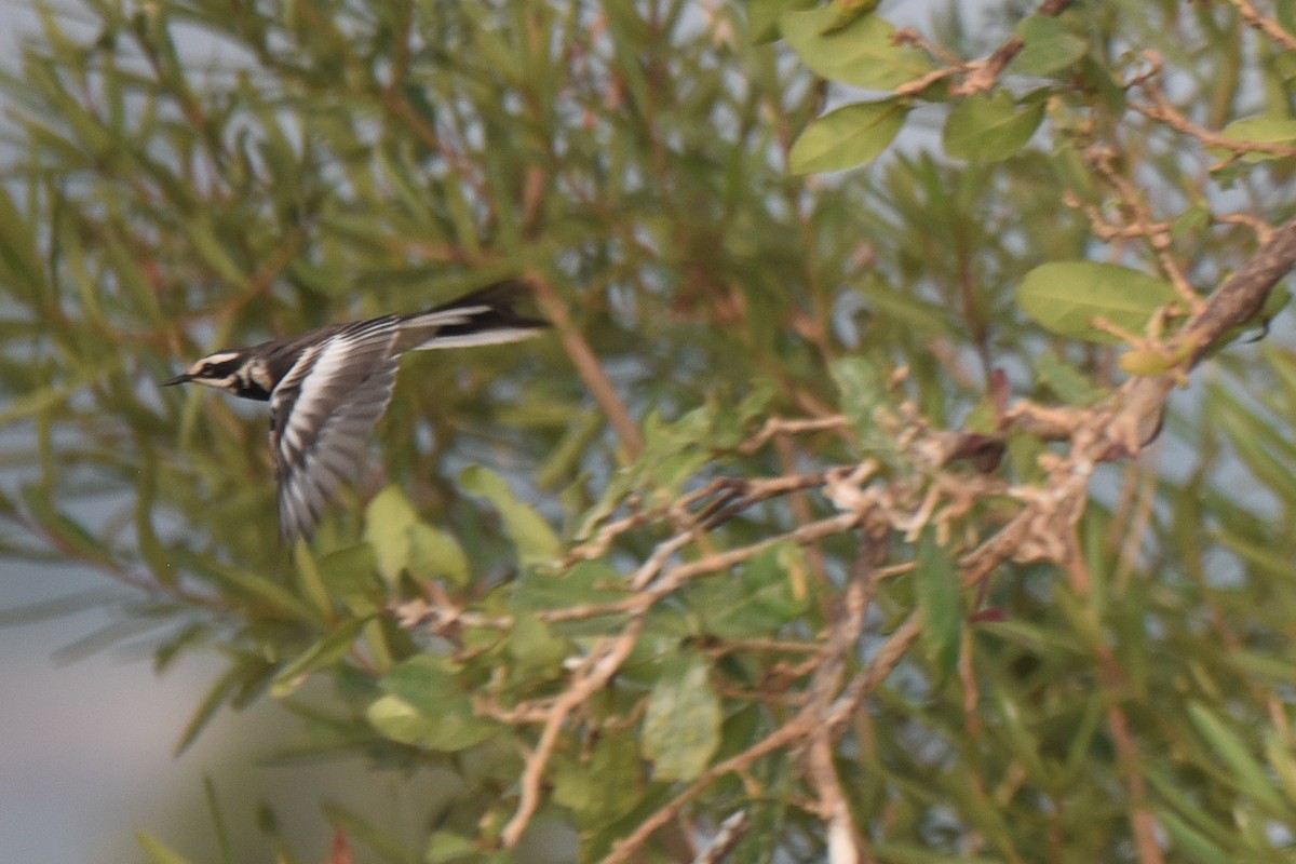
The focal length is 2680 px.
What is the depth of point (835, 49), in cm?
115.3
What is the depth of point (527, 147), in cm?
169.6
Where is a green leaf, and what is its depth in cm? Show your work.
Pixel: (1091, 298)
Endpoints: (1017, 297), (1173, 299)
Size in pixels = sqrt((1173 - 1017)**2 + (299 - 297)**2) = 156 px
Real size ~ 6.8 cm
Distance from the camera = focal length * real size / size in pixels = 2680 * 6.8 / 156 = 116.8 cm
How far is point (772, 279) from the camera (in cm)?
169.6
